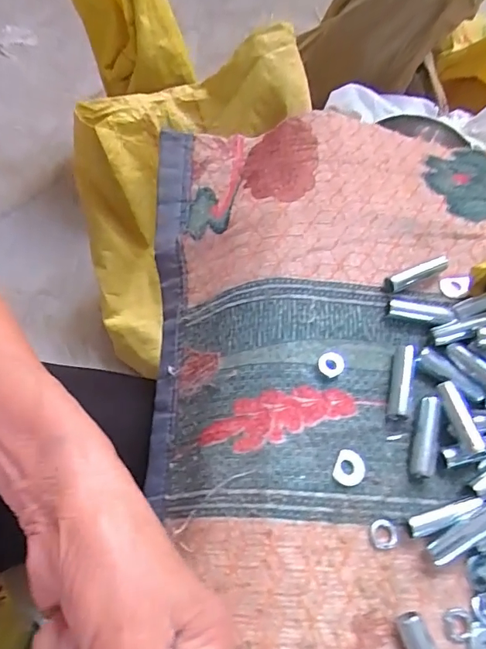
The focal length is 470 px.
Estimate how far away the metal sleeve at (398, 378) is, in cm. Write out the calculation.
Edges: (404, 345), (397, 419)
Physical span ~ 4.3 cm
Apparent span = sqrt((404 - 397)**2 + (419 - 345)**2) = 74 px
Distance from the camera = focal length * physical span / apparent span = 470 * 4.3 / 74 = 27.3 cm
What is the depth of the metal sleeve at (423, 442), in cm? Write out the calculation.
Edges: (432, 396), (420, 479)
Physical span ~ 4.6 cm
Apparent span = sqrt((432 - 420)**2 + (479 - 396)**2) = 84 px
Distance from the camera = focal length * physical span / apparent span = 470 * 4.6 / 84 = 25.7 cm
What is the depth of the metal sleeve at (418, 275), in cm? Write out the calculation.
Edges: (383, 289), (447, 259)
Physical span ~ 4.5 cm
Apparent span = sqrt((447 - 383)**2 + (289 - 259)**2) = 71 px
Distance from the camera = focal length * physical span / apparent span = 470 * 4.5 / 71 = 29.8 cm
